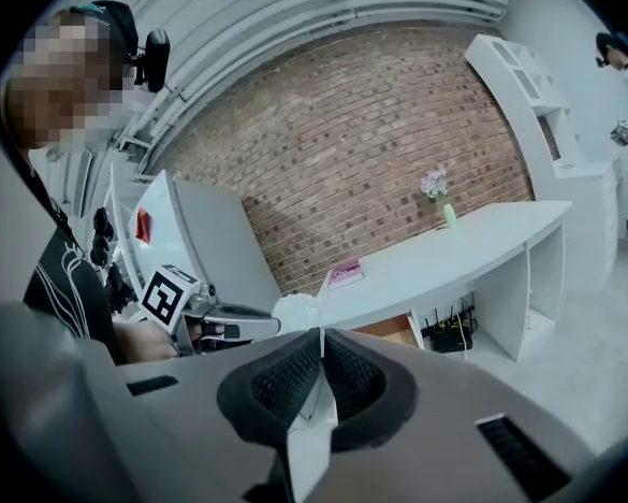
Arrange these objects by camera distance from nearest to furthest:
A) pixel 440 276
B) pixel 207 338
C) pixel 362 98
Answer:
pixel 207 338, pixel 440 276, pixel 362 98

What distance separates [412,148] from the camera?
0.850 m

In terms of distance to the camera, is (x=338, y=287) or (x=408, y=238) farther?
(x=408, y=238)

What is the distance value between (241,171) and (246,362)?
1.355m

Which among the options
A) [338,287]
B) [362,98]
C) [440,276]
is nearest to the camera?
[440,276]

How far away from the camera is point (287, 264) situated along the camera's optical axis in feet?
3.886

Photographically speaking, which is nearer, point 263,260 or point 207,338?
point 207,338

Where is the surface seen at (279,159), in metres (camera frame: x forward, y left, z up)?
(1.044, 0.248, 0.648)

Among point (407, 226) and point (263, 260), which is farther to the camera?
point (263, 260)

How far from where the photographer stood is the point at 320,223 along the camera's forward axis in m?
1.073

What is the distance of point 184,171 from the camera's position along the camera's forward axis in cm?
124.3

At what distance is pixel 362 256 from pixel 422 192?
0.585 metres

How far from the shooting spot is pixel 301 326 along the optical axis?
214mm

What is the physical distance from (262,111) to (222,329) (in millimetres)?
1463

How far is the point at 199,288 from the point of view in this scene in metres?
0.215

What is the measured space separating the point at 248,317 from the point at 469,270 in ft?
1.868

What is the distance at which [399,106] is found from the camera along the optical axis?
2.629ft

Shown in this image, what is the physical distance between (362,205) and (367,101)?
761 mm

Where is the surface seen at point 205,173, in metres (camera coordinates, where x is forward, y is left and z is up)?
(1.191, 0.954, 0.672)

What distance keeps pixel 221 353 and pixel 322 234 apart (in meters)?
1.033

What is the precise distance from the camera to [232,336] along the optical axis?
0.623 ft

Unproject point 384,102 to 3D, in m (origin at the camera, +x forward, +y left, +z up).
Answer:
(0.816, -0.481, 1.029)

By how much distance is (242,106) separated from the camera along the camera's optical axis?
101.5 centimetres
